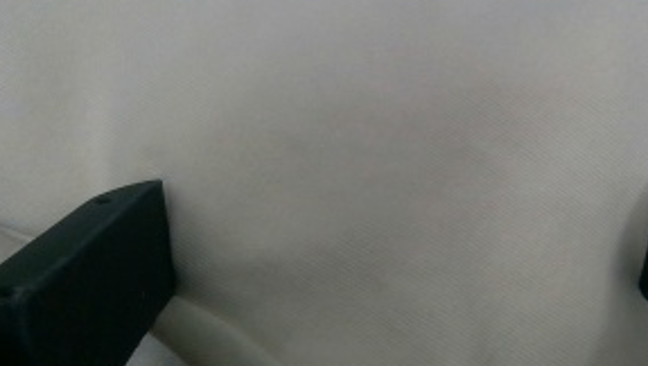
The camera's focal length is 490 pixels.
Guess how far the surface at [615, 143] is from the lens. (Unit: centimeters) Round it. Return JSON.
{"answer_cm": 10}

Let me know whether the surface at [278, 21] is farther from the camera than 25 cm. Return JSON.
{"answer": false}

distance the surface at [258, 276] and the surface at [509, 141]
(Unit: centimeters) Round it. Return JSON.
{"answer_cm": 6}

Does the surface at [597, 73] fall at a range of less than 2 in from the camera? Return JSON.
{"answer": false}

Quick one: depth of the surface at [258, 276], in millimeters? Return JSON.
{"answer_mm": 97}

